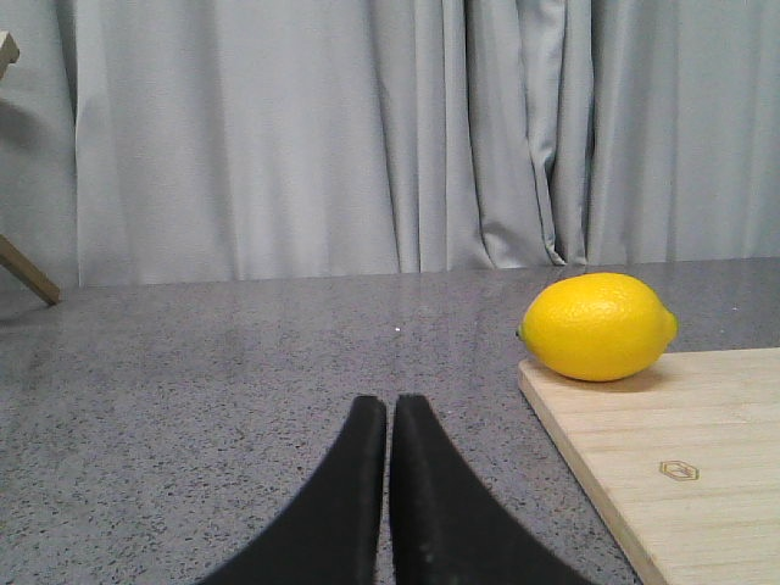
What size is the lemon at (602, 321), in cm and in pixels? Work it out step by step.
Real size ≈ 7.5 cm
Edge pixels: (554, 371), (642, 282)
Size in the image = sqrt((642 - 554)^2 + (371 - 282)^2) = 125 px
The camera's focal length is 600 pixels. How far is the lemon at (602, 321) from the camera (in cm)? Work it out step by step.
Depth = focal length * real size / size in the image = 600 * 7.5 / 125 = 36.0 cm
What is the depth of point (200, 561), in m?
0.265
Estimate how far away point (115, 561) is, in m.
0.267
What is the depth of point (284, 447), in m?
0.351
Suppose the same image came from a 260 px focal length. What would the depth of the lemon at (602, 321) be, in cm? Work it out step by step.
Depth = focal length * real size / size in the image = 260 * 7.5 / 125 = 15.6 cm
